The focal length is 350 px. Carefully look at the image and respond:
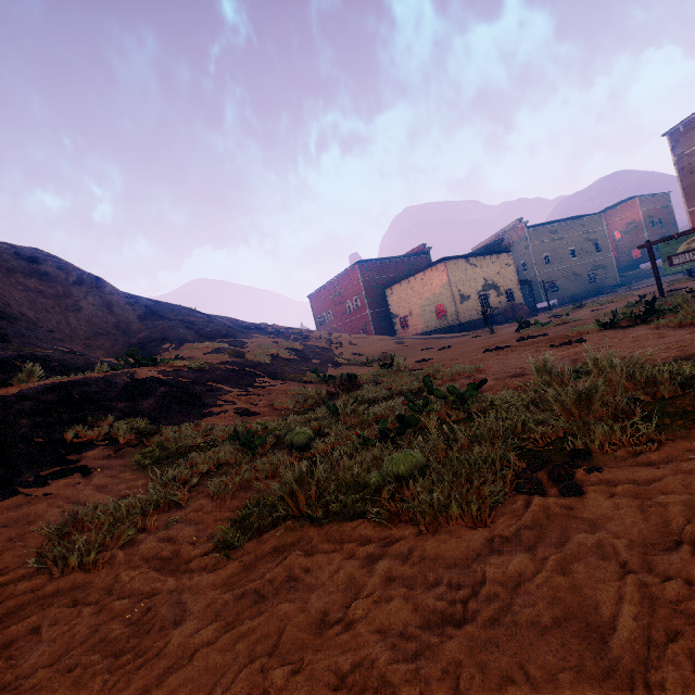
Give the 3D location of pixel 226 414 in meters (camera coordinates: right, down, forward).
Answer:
(-2.35, 1.29, 6.73)

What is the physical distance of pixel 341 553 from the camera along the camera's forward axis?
1882 mm

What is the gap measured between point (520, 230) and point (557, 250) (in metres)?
5.60

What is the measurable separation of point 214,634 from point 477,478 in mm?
1646

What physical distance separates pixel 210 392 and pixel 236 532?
588 cm

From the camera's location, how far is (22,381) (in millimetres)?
6746

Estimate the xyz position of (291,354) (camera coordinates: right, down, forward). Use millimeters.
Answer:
(-2741, 346, 17031)

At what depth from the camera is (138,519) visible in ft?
9.22

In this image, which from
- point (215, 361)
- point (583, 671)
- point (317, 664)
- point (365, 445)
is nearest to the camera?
point (583, 671)

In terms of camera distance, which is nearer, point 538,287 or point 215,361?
point 215,361

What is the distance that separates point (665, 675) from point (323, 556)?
4.58ft

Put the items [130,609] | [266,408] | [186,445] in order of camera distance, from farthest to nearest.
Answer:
[266,408], [186,445], [130,609]

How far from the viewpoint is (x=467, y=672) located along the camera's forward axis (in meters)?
1.08

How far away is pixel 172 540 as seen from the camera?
257cm

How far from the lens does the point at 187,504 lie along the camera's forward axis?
3.15 meters

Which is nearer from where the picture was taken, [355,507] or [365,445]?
[355,507]

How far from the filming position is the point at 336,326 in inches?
1967

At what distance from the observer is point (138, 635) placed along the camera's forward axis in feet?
5.38

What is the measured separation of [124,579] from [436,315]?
115ft

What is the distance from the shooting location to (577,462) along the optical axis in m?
2.25

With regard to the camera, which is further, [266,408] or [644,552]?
[266,408]

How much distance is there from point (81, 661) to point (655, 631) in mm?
2216

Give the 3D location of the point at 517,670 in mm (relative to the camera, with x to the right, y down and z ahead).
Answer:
(516, 981, 1055)
